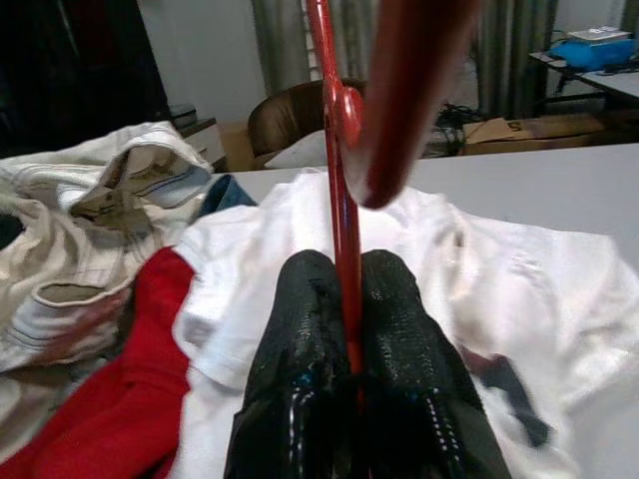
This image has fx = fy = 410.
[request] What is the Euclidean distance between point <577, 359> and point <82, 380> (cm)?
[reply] 33.7 cm
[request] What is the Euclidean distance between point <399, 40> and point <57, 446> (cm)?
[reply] 25.4 cm
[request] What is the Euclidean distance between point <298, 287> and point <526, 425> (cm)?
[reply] 16.7 cm
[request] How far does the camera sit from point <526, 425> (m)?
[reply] 0.184 m
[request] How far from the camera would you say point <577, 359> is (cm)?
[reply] 23.5 cm
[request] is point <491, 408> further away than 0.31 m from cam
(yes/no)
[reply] no
